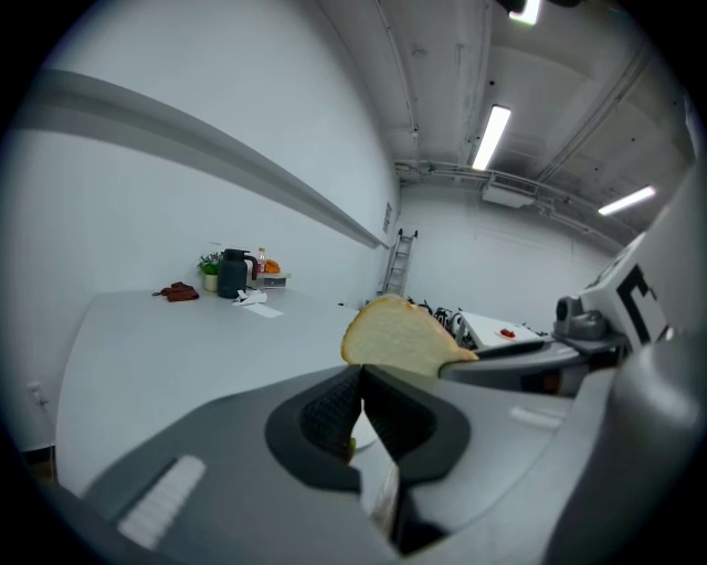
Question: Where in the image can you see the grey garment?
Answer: I don't see the grey garment anywhere in the frame.

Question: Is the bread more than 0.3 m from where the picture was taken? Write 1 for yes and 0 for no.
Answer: 0

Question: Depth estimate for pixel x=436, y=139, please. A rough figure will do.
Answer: About 2.0 m.

